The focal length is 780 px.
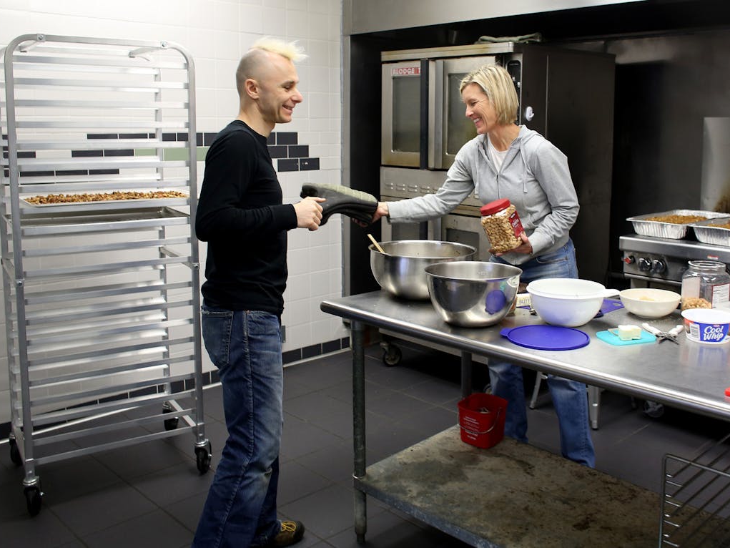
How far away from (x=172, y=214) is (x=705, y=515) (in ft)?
8.46

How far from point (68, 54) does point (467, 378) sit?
2464 millimetres

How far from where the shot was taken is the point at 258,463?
2.60m

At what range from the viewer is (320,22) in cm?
500

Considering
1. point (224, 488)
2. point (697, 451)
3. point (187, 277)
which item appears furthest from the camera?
point (187, 277)

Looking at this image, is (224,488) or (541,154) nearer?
(224,488)

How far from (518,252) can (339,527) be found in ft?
4.28

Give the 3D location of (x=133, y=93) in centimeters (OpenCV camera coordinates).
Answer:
(-122, -95, 416)

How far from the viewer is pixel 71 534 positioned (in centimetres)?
307

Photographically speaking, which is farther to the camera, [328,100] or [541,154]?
[328,100]

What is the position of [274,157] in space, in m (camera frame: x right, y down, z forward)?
(-0.56, -0.72, 4.90)

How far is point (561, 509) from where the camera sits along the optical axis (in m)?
2.62

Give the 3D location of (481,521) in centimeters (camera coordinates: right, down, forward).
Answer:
(38, 81, 257)

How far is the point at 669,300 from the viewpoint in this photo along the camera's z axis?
2.43 meters

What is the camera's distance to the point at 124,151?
4.21 m

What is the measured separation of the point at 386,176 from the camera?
16.4ft

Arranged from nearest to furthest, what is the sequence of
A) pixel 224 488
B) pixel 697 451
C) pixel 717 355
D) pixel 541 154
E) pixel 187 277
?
pixel 717 355 → pixel 224 488 → pixel 541 154 → pixel 697 451 → pixel 187 277

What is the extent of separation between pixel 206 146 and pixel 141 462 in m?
1.85

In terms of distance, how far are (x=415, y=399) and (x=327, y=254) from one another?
1.30 m

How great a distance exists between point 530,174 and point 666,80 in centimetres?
190

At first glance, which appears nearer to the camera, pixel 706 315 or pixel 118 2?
pixel 706 315

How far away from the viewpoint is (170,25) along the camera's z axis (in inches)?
170

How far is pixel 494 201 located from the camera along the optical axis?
3.14m
